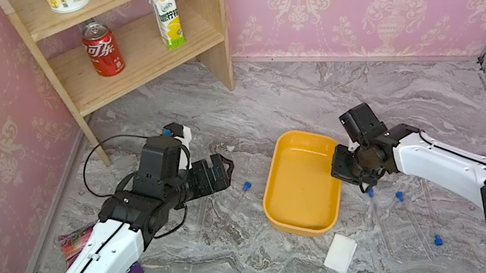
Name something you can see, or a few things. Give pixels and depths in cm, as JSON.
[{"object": "white wiping cloth", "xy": [342, 250], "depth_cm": 86.3}, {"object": "test tube", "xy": [399, 195], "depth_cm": 95.2}, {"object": "green white juice carton", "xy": [163, 2], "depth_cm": 86.7}, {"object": "wooden two-tier shelf", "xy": [99, 21], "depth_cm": 115.6}, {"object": "red cola can", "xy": [99, 39], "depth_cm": 82.1}]
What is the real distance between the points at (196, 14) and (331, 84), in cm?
43.3
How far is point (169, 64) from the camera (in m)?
0.935
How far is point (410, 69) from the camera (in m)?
1.208
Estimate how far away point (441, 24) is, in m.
1.165
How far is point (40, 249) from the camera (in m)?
0.922
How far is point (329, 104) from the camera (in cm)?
112.6
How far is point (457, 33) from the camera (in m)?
1.199
